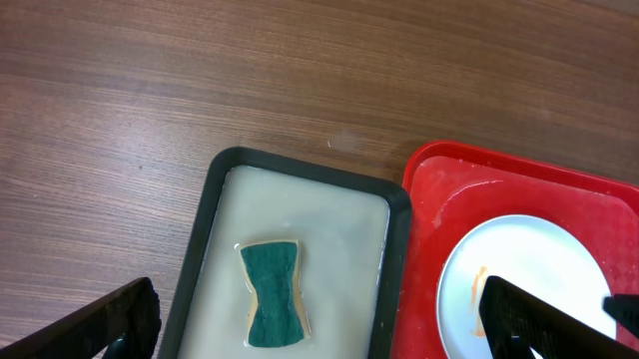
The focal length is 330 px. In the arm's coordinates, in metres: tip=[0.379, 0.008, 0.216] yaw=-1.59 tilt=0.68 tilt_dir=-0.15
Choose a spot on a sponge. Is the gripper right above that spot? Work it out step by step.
Sponge: pixel (278, 323)
Spot straight below the gripper: (295, 264)
Offset right in the picture ≈ -0.014 m
Offset up in the picture ≈ -0.049 m
Picture right, in the arm's axes = (cos(yaw), sin(yaw)) = (cos(-1.59), sin(-1.59)) = (-0.019, -1.000)
Picture up, in the arm's axes = (-sin(yaw), cos(yaw)) = (1.000, -0.019)
Move = offset right × picture right + offset up × picture up = -0.014 × (-0.019, -1.000) + (-0.049) × (1.000, -0.019) = (-0.049, 0.015) m
Target = tip + move = (0.379, 0.008) + (-0.049, 0.015) = (0.330, 0.023) m
Length of the move = √((-0.049)² + 0.015²) = 0.051 m
Lined up (within 0.02 m)? 0.051 ≥ 0.02, so no
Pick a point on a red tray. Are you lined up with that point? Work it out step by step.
Red tray: pixel (471, 184)
Spot straight below the gripper: (295, 264)
Offset right in the picture ≈ 0.189 m
Offset up in the picture ≈ 0.083 m
Picture right, in the arm's axes = (cos(yaw), sin(yaw)) = (cos(-1.59), sin(-1.59)) = (-0.019, -1.000)
Picture up, in the arm's axes = (-sin(yaw), cos(yaw)) = (1.000, -0.019)
Move = offset right × picture right + offset up × picture up = 0.189 × (-0.019, -1.000) + 0.083 × (1.000, -0.019) = (0.079, -0.191) m
Target = tip + move = (0.379, 0.008) + (0.079, -0.191) = (0.458, -0.183) m
Length of the move = √(0.079² + (-0.191)²) = 0.207 m
Lined up (within 0.02 m)? 0.207 ≥ 0.02, so no
